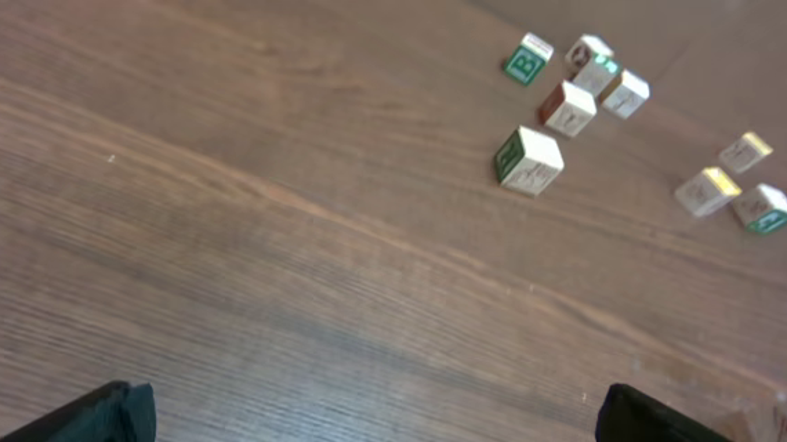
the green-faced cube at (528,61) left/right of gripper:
right
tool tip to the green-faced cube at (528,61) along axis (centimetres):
37.4
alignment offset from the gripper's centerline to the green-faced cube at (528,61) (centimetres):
right 15.4; up 4.7
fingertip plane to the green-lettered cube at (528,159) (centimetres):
21.9
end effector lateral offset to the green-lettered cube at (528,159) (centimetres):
right 11.1
